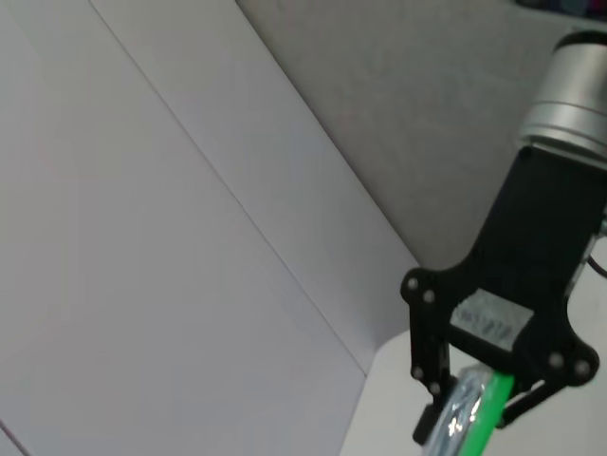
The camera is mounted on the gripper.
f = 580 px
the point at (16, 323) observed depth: 15.9 in
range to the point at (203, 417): 19.9 in
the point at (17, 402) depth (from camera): 15.0 in
